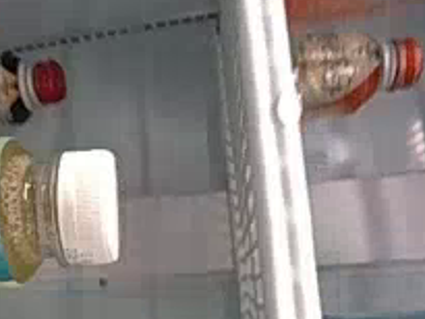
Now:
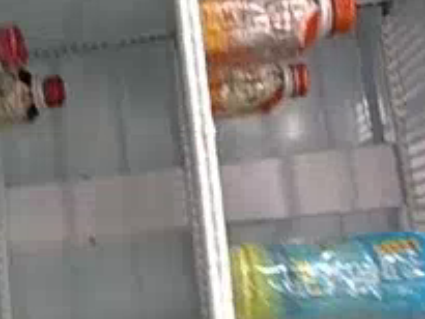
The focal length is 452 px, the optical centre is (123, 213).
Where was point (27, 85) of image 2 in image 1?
[13, 74]
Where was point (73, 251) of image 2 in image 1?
[78, 295]
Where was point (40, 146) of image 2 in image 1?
[43, 158]
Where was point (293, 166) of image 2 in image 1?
[382, 192]
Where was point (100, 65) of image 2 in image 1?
[121, 57]
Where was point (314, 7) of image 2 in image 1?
out of view
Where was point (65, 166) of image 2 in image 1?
hidden
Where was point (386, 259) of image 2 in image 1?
out of view
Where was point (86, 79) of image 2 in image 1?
[102, 75]
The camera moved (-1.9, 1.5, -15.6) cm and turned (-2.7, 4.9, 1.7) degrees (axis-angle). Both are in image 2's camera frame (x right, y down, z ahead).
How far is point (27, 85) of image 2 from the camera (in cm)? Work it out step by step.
Match in image 1: (13, 74)
Lens distortion: small
Without the rotation = (13, 74) rotated by (2.7, -4.9, -1.7) degrees = (-36, 50)
Shift in x = -36 - 27 = -63 px
Pixels from centre = -36 - 123 = -159 px
Depth = (focal length * move right - pixels from centre * move ahead) / shift = (452 * (-1.9) - (-159) * (-15.6)) / (-63) = (-858.8 - 2480.4) / (-63) = -3339.2 / (-63) = 53.0 cm
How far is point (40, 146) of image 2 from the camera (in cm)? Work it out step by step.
Match in image 1: (43, 158)
Lens distortion: small
Without the rotation = (43, 158) rotated by (2.7, -4.9, -1.7) degrees = (0, 138)
Shift in x = 0 - 40 = -40 px
Pixels from centre = 0 - 123 = -123 px
Depth = (focal length * move right - pixels from centre * move ahead) / shift = (452 * (-1.9) - (-123) * (-15.6)) / (-40) = (-858.8 - 1918.8) / (-40) = -2777.6 / (-40) = 69.4 cm
